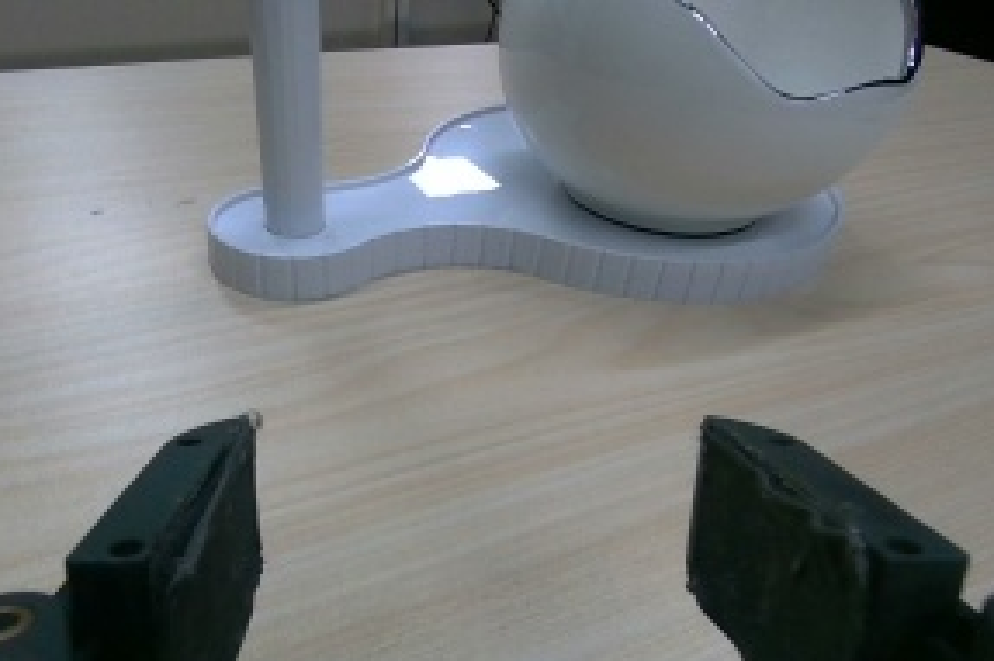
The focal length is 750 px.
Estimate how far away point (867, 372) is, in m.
0.228
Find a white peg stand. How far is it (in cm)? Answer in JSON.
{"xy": [472, 209], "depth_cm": 26.7}
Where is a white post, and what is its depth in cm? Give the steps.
Location: (285, 185)
Edges: (256, 119), (318, 118)
Size in pixels = sqrt((318 - 256)^2 + (119 - 118)^2) = 62 px
True size ≈ 1.9 cm
Depth = focal length * true size / size in pixels = 750 * 1.9 / 62 = 23.0 cm
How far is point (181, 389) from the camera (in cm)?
20.0
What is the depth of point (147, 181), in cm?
30.7
